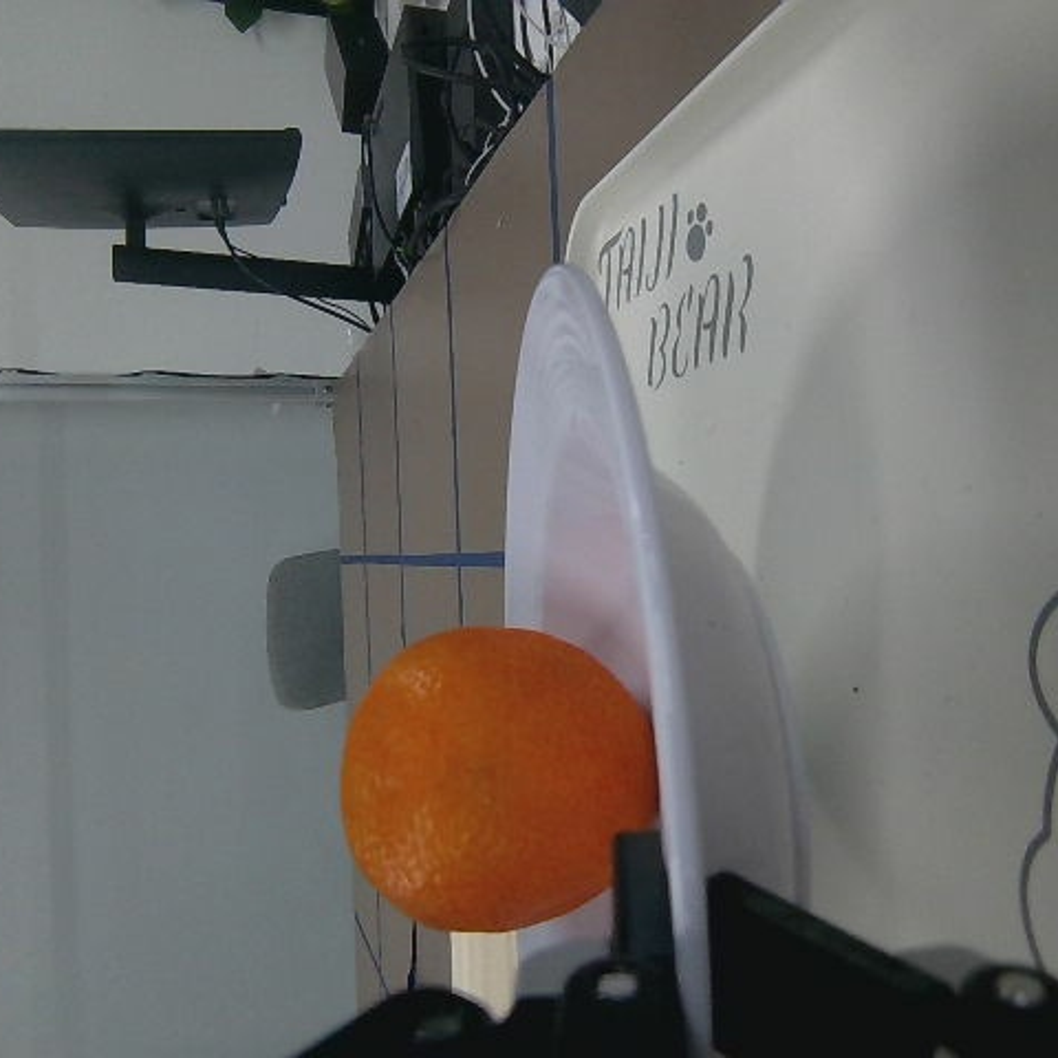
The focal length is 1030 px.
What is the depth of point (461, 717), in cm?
21.7
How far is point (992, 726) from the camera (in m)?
0.23
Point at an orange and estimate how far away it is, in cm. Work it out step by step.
Position in the image: (501, 750)
Opposite edges: (499, 627), (499, 931)
Size in pixels = 931 - 627 = 304 px
True size: about 6.7 cm
Distance from the camera = focal length * true size / size in pixels = 1030 * 6.7 / 304 = 22.7 cm
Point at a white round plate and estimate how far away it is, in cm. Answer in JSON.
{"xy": [609, 563], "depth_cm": 28.2}
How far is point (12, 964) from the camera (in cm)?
207.3
